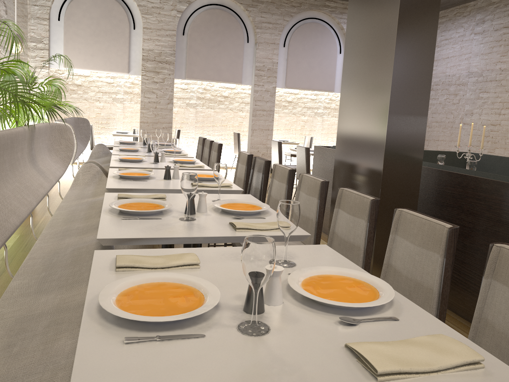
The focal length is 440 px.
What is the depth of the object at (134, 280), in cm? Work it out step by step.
Edges: (98, 296), (220, 296)
Physical size ≈ 33.0 cm
Apparent size = 220 - 98 = 122 px
Distance = focal length · physical size / apparent size = 440 · 33.0 / 122 = 119.0 cm
